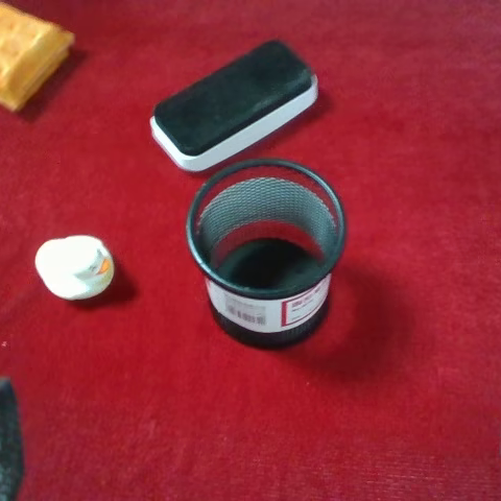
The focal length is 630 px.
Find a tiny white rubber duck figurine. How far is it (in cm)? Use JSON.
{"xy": [73, 265], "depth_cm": 40.8}
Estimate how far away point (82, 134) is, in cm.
50.7
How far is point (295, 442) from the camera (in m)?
0.386
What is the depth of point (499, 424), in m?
0.385
